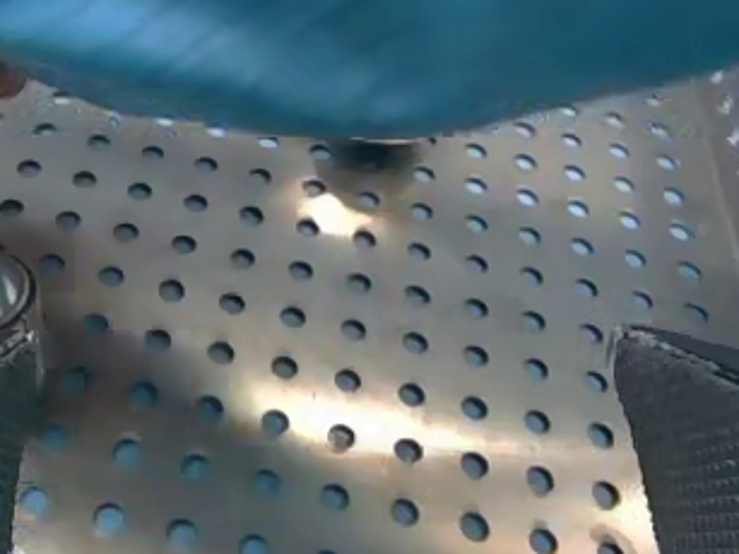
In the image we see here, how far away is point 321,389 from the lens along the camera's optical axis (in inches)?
9.00

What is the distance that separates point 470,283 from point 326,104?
6.76 inches

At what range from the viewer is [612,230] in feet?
0.960

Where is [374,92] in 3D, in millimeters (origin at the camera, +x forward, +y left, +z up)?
(95, 0, 18)

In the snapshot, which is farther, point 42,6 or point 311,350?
point 311,350

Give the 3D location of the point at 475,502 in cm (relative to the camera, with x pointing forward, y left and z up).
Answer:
(22.2, -2.3, -5.0)

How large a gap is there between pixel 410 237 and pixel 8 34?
0.183 m

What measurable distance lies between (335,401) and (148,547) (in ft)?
0.189

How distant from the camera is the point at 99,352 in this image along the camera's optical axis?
218 millimetres

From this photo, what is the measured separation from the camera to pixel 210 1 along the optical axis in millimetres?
88

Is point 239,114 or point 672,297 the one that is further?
point 672,297

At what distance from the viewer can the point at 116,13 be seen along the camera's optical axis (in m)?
0.089

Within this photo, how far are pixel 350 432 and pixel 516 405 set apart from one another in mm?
44

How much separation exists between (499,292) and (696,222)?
79 millimetres

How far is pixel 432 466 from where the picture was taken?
224mm

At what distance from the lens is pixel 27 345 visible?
0.097 m

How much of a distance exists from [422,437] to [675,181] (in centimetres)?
13.7

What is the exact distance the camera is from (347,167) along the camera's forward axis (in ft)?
0.915

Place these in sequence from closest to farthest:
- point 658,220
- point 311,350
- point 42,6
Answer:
point 42,6 < point 311,350 < point 658,220

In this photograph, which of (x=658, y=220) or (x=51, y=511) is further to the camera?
(x=658, y=220)

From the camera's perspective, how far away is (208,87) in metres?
0.095

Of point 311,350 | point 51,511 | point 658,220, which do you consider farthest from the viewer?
point 658,220

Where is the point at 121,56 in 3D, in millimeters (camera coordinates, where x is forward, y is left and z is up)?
(92, 25, 22)
